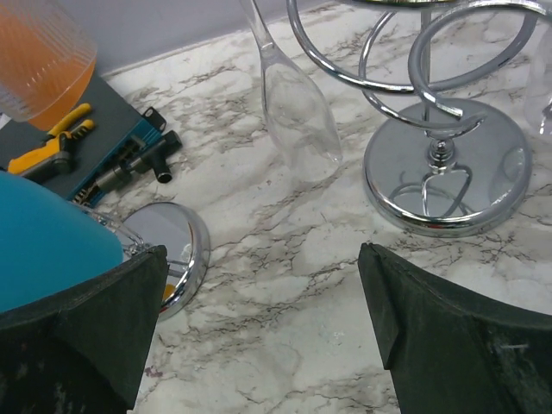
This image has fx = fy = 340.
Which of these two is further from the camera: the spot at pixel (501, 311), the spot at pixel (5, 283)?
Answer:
the spot at pixel (5, 283)
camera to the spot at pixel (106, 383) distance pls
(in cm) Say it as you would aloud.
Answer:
ten centimetres
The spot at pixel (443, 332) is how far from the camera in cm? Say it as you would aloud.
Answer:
eight centimetres
